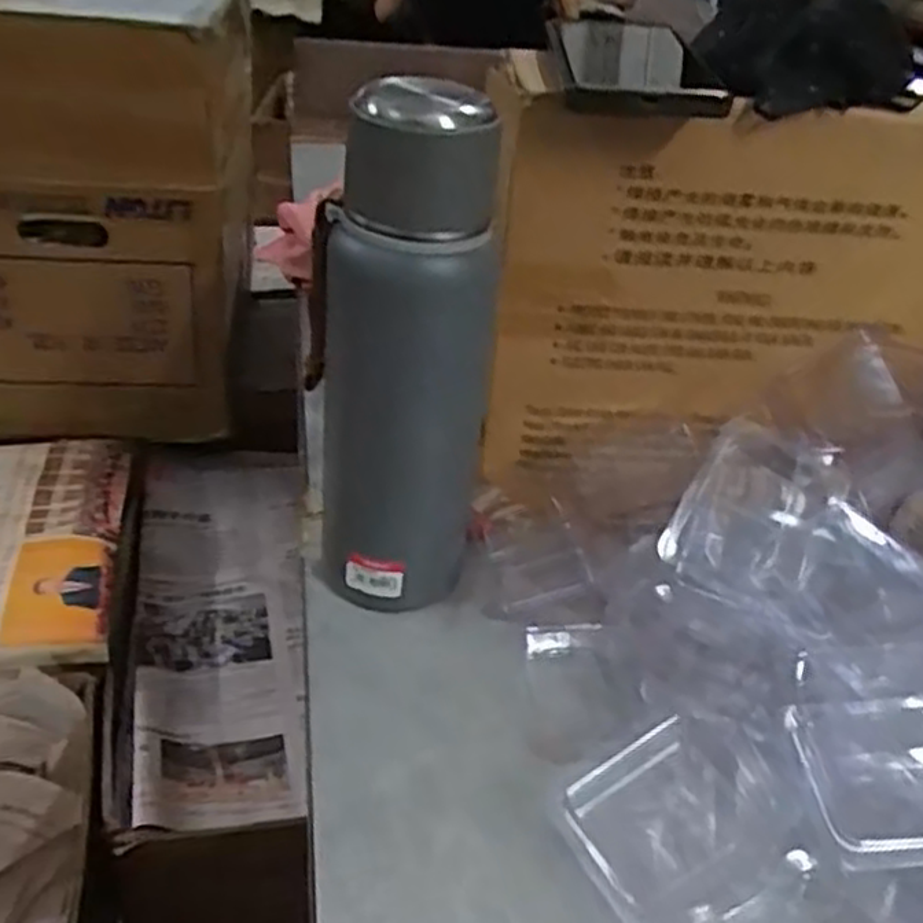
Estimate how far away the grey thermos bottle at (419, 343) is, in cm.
48.6
